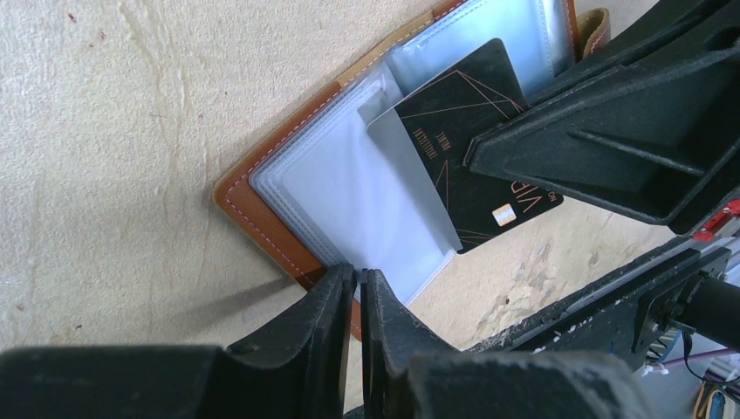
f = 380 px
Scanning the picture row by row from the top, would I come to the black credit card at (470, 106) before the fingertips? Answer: yes
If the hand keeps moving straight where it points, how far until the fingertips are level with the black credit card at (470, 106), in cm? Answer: approximately 3.9cm
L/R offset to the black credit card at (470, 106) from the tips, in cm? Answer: right: 4.3cm
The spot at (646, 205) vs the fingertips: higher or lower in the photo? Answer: higher
